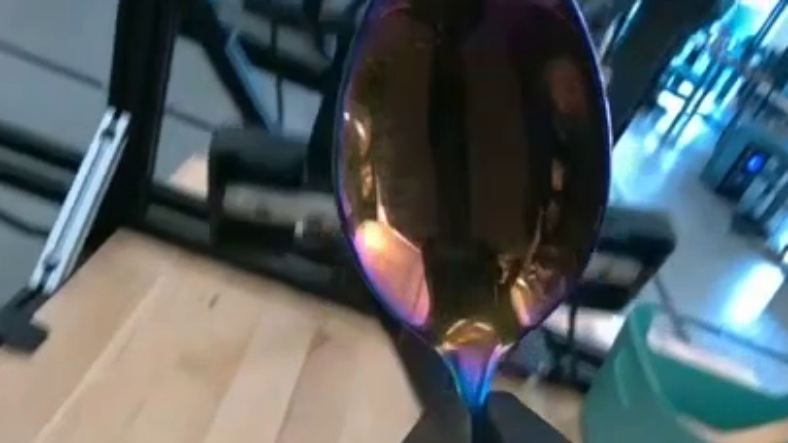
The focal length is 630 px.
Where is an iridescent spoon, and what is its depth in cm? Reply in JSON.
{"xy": [472, 111], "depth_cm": 10.8}
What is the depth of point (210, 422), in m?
0.444
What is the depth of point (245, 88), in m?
0.495
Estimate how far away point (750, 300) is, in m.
3.539
